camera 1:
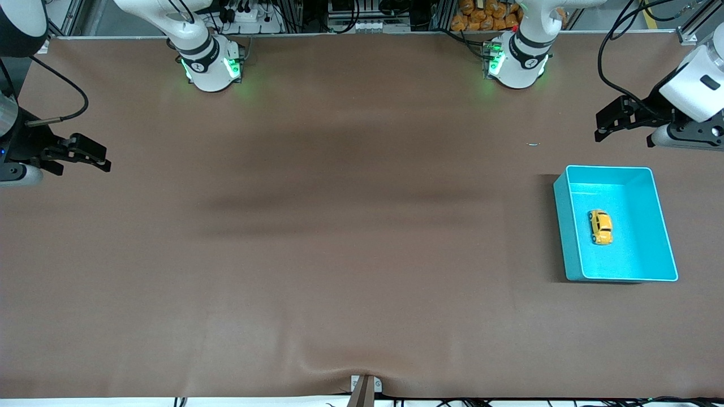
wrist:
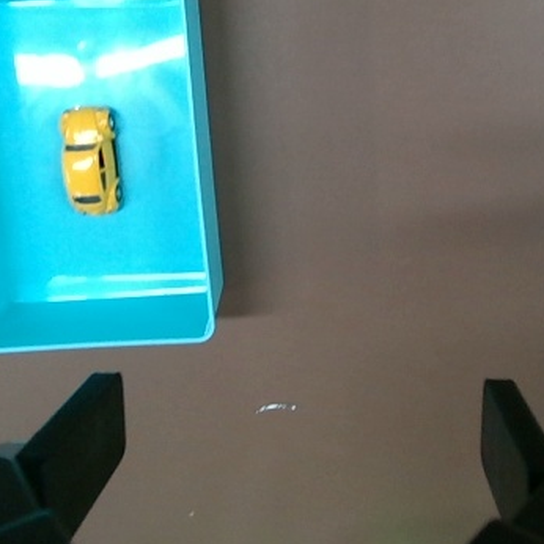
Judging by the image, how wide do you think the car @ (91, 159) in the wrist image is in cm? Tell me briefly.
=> The width across the car @ (91, 159) in the wrist image works out to 4.8 cm.
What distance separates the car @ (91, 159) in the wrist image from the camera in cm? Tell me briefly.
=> The camera is separated from the car @ (91, 159) in the wrist image by 56.3 cm.
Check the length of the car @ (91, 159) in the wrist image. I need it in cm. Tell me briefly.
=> Lengthwise, the car @ (91, 159) in the wrist image comes in at around 10.3 cm.
